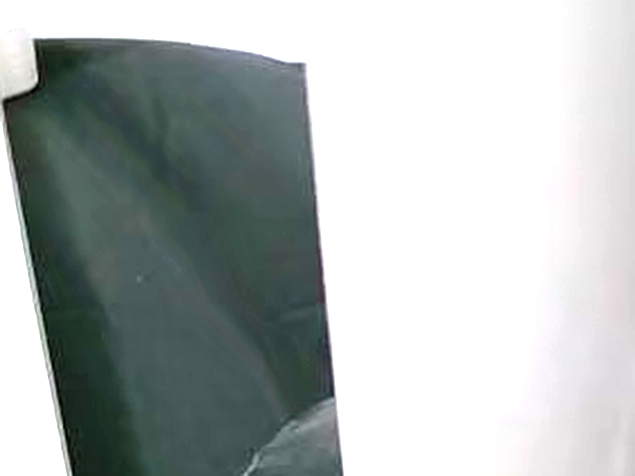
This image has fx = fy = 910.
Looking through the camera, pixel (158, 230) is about 36 centimetres away.
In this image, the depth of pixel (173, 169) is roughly 42 centimetres.
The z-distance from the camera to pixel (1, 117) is 46 centimetres.
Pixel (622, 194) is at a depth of 4 centimetres.
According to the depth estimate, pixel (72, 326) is 29 centimetres from the camera.
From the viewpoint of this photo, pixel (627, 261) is 5 centimetres away.
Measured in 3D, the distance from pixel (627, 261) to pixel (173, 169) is 38 centimetres.
